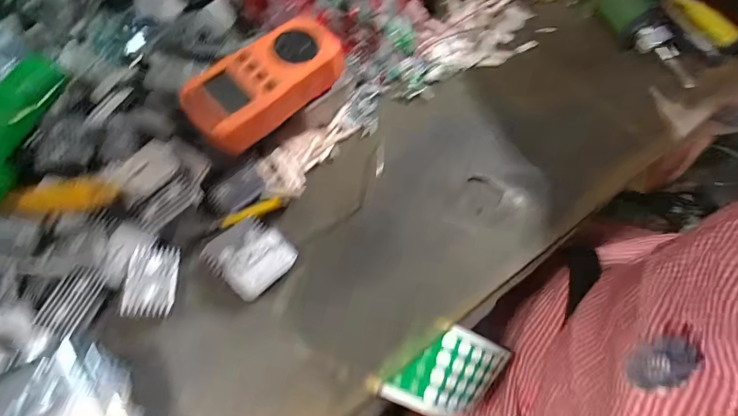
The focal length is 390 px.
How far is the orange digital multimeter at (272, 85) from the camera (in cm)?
33.3
